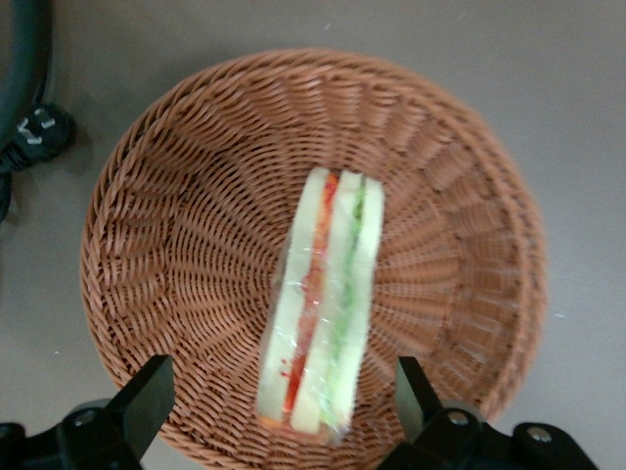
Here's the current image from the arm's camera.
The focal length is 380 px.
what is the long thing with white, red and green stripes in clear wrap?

a wrapped sandwich

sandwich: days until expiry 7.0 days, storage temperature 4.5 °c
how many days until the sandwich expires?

the sandwich expires in 7.0 days.

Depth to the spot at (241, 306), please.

It's about 11.4 in away.

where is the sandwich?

the sandwich is inside the round wicker basket.

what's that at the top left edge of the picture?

it's a thick dark cable or hose with a black plug-like connector by it.

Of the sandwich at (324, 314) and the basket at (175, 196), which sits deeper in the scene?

That would be the basket.

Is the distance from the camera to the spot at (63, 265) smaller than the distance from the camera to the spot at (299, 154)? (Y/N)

N

